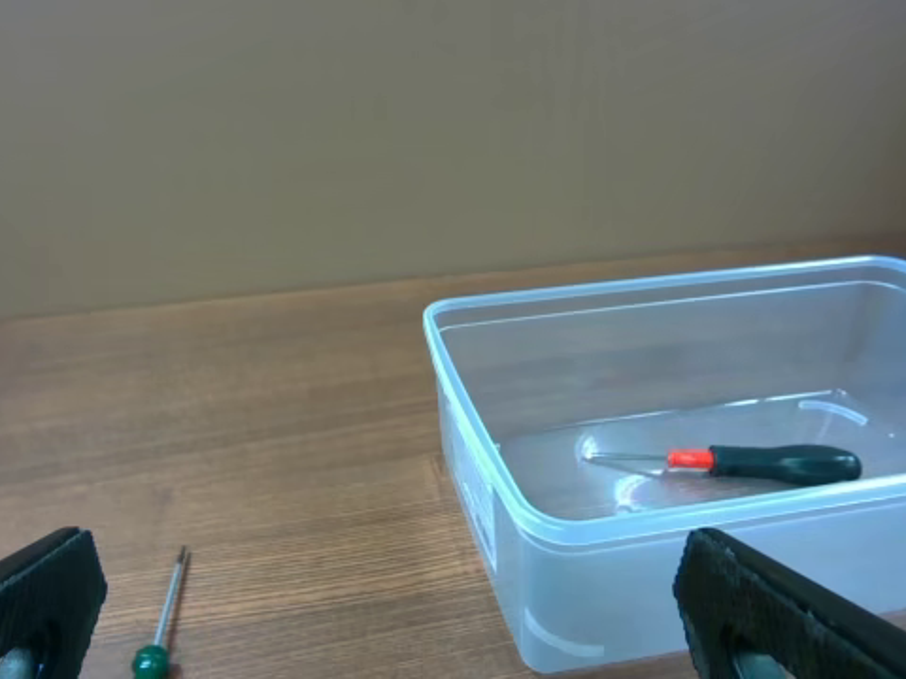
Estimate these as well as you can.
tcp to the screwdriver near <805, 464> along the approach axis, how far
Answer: 20.3 cm
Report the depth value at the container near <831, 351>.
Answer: 39.4 cm
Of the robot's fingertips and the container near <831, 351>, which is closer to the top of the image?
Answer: the container near <831, 351>
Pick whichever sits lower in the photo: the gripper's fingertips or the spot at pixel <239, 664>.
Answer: the spot at pixel <239, 664>
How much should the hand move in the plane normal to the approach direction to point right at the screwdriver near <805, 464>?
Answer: right by 22.9 cm, down by 13.8 cm
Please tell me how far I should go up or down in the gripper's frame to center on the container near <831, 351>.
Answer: down by 10.7 cm
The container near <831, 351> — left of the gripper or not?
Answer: nope
